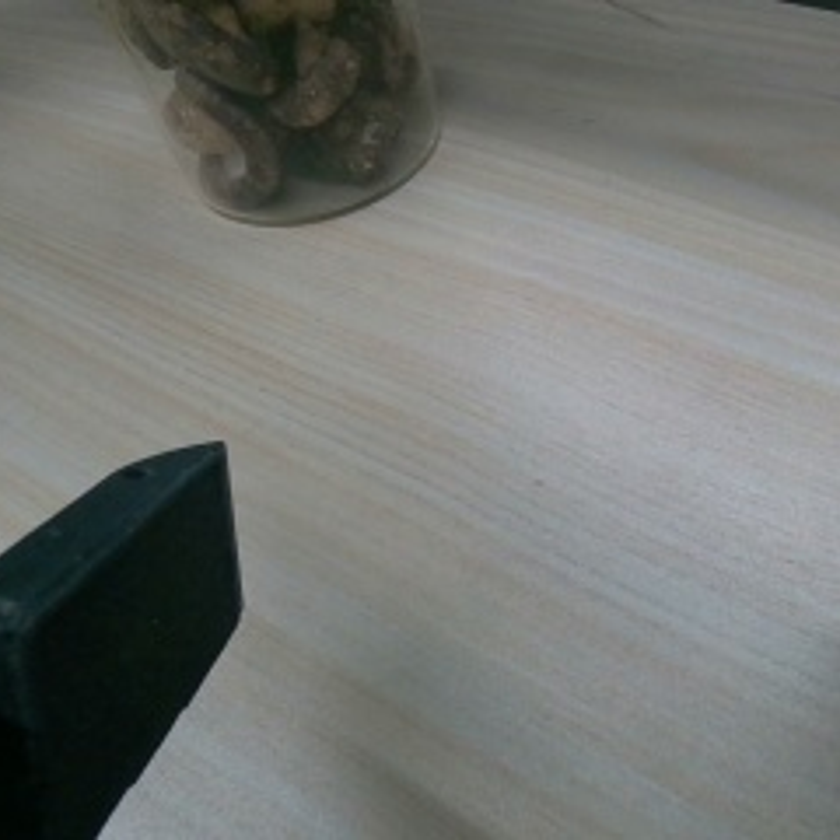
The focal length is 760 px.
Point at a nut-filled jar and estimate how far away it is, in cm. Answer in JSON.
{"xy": [285, 78], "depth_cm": 15.2}
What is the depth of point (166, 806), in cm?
10.4
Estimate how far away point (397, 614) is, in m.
0.118
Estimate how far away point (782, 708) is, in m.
0.105
